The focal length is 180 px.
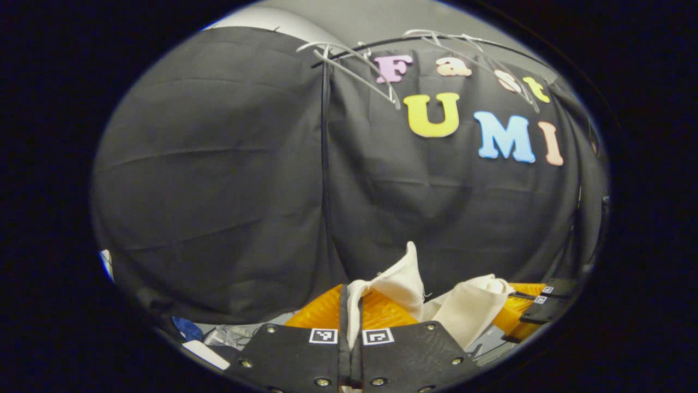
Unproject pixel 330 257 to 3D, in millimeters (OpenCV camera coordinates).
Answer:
(-122, 449, 1113)

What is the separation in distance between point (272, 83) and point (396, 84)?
73.6cm

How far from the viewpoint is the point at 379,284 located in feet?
0.353

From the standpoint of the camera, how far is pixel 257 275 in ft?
2.427

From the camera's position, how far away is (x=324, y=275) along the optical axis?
3.560ft

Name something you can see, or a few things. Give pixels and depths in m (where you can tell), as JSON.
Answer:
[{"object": "cream garment", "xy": [463, 311]}, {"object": "black upright pole", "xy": [325, 164], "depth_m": 1.062}]

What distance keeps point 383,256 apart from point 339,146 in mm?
787

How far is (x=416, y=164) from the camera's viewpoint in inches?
32.20

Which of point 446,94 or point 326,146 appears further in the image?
point 326,146

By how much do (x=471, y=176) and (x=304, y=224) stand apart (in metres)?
0.939

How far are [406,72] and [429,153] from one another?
65.9cm

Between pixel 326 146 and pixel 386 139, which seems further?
pixel 326 146

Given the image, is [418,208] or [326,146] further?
[326,146]

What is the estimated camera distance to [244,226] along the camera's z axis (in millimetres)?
695

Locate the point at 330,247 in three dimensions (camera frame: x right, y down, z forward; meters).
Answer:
(-0.117, 0.363, 1.113)

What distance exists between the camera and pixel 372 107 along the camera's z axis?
2.935ft

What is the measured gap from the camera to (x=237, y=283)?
66.2 cm

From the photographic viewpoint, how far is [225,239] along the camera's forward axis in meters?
0.623
